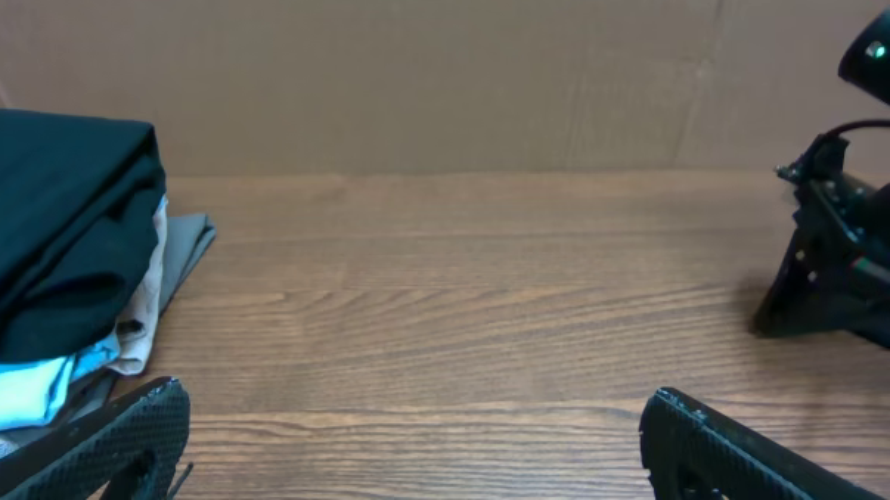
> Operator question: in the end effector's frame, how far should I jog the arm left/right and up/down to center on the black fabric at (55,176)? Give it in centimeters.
Left: 24.0 centimeters and down: 3.0 centimeters.
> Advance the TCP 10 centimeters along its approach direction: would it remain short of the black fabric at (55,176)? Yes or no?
Yes.
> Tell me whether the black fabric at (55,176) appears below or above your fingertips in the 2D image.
Above.
